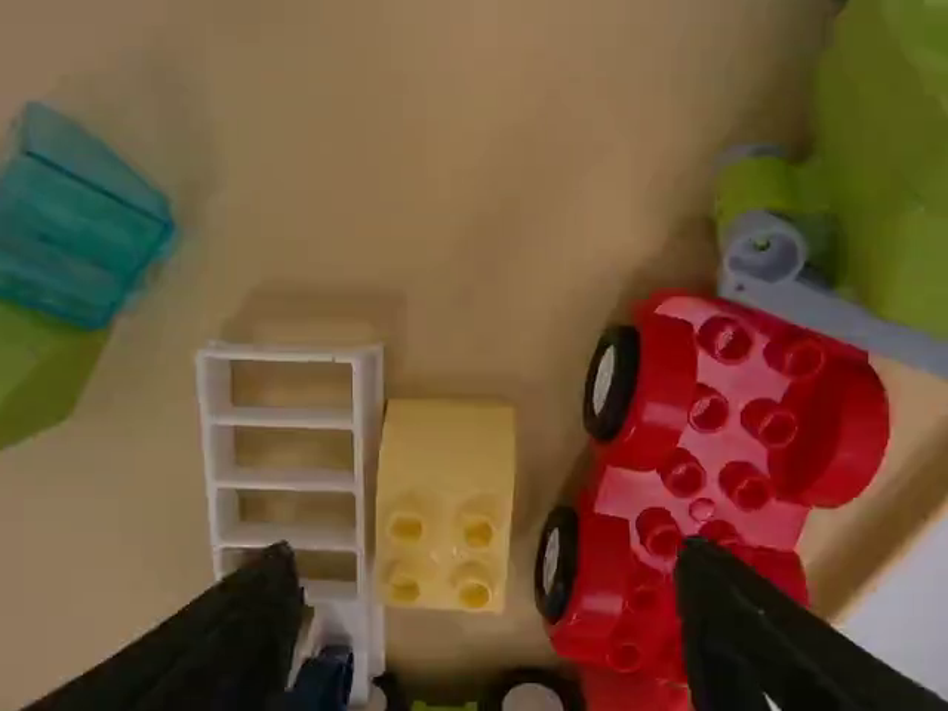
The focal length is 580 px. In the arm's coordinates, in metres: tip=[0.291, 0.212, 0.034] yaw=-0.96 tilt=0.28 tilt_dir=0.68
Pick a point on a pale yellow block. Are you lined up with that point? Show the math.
Pale yellow block: at (446, 502)
Spot straight below the gripper: (492, 479)
Error right in the image ~ -0.011 m
Error up in the image ~ -0.006 m
Image right, in the arm's axes = (cos(yaw), sin(yaw)) = (cos(-0.96), sin(-0.96)) = (0.574, -0.819)
Image up, in the arm's axes = (-sin(yaw), cos(yaw)) = (0.819, 0.574)
Move = error right * image right + error up * image up = -0.011 * (0.574, -0.819) + (-0.006) * (0.819, 0.574) = (-0.011, 0.006) m
Target = tip + move = (0.291, 0.212) + (-0.011, 0.006) = (0.280, 0.218) m
Distance to move = sqrt((-0.011)**2 + 0.006**2) = 0.013 m
Lined up (within 0.02 m)? 0.013 < 0.02, so yes
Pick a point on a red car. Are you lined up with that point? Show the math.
Red car: at (689, 474)
Spot straight below the gripper: (492, 479)
Error right in the image ~ 0.044 m
Error up in the image ~ 0.001 m
Image right, in the arm's axes = (cos(yaw), sin(yaw)) = (cos(-0.96), sin(-0.96)) = (0.574, -0.819)
Image up, in the arm's axes = (-sin(yaw), cos(yaw)) = (0.819, 0.574)
Move = error right * image right + error up * image up = 0.044 * (0.574, -0.819) + 0.001 * (0.819, 0.574) = (0.026, -0.035) m
Target = tip + move = (0.291, 0.212) + (0.026, -0.035) = (0.317, 0.177) m
Distance to move = sqrt(0.026**2 + (-0.035)**2) = 0.044 m
Lined up (within 0.02 m)? 0.044 >= 0.02, so no
